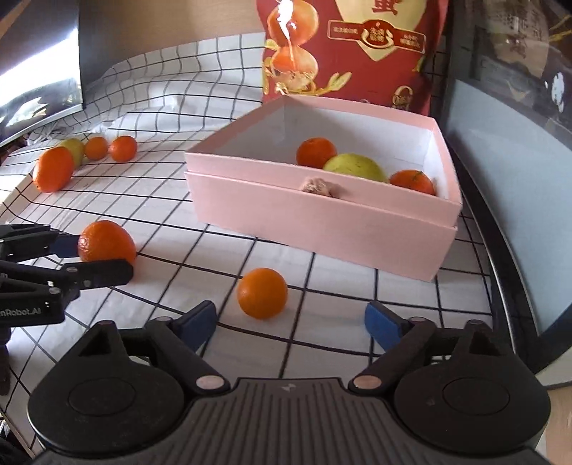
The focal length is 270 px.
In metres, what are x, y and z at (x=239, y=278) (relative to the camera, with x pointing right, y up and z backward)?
(-0.035, -0.026, -0.185)

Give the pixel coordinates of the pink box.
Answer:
(322,218)

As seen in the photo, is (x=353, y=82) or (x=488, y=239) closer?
(x=488, y=239)

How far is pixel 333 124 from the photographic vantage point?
31.3 centimetres

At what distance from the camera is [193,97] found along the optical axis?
0.40 metres

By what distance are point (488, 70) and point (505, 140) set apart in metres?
0.21

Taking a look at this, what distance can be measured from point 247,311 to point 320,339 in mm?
46

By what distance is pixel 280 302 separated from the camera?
0.15 m

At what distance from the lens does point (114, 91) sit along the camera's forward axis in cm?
42.9

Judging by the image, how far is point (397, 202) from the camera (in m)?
0.15

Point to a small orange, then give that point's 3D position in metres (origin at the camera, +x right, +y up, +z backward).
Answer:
(263, 292), at (-0.014, -0.028, -0.146)

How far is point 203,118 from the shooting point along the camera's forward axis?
41.3 centimetres

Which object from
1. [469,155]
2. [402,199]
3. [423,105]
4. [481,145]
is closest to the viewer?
[402,199]

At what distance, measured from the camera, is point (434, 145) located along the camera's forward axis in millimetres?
245

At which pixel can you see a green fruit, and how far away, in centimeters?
(73,150), 33.3 centimeters

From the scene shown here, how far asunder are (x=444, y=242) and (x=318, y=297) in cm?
8.9

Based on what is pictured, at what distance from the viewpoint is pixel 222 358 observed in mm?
140

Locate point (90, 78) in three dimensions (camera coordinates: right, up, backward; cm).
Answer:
(-52.0, 42.6, -44.8)

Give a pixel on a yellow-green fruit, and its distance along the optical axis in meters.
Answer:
(354, 167), 0.182 meters

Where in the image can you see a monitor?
(36, 82)

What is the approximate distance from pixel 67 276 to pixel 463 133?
387mm

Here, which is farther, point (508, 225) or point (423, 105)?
point (423, 105)
